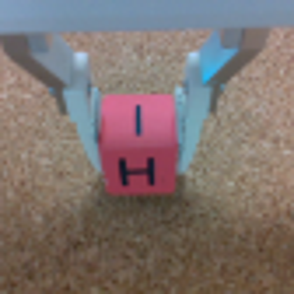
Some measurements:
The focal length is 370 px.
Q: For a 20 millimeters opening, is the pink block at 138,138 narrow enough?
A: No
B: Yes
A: A: No
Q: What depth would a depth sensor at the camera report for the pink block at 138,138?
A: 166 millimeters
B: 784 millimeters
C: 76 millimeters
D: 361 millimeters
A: A: 166 millimeters
